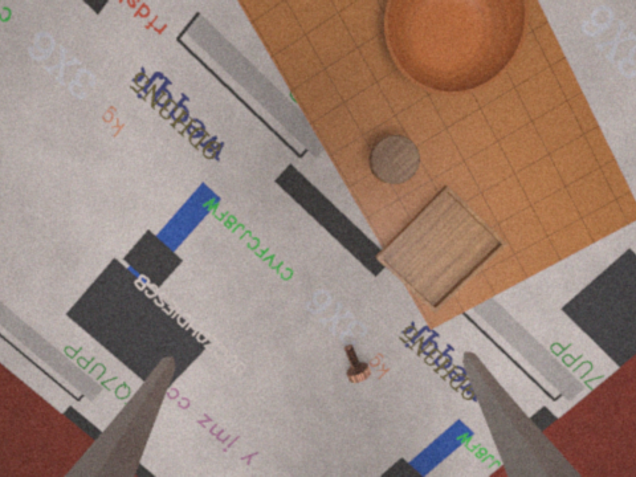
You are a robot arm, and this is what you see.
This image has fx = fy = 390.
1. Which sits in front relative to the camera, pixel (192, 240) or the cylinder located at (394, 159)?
The cylinder located at (394, 159)
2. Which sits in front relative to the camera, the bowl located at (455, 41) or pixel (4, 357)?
The bowl located at (455, 41)
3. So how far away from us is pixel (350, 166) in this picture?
37.0 cm
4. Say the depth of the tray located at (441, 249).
37.5 cm
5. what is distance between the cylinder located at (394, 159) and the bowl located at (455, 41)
12.0 cm
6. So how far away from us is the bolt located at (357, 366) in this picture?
38.7 cm
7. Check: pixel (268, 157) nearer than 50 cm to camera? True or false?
True
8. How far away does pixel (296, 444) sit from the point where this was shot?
42.3 cm
